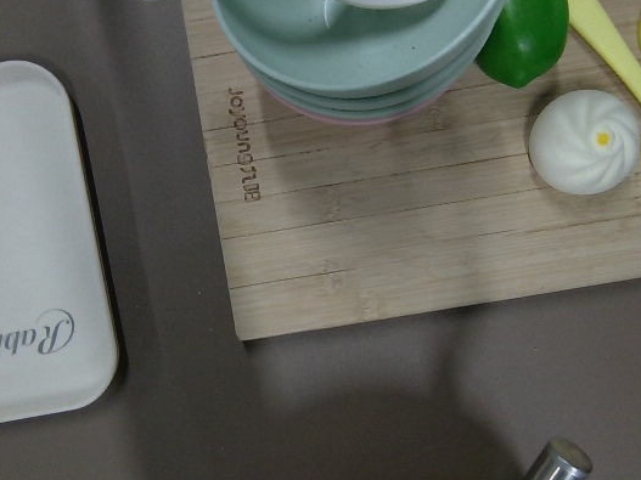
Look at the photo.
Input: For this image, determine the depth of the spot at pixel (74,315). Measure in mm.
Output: Close to 369 millimeters.
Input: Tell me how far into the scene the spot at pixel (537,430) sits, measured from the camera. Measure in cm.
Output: Around 36.3 centimeters.
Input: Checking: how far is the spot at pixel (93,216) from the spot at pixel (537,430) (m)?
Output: That's roughly 0.317 meters.
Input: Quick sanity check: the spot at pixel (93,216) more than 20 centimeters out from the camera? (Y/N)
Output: Y
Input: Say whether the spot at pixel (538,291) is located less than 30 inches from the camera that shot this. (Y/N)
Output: Y
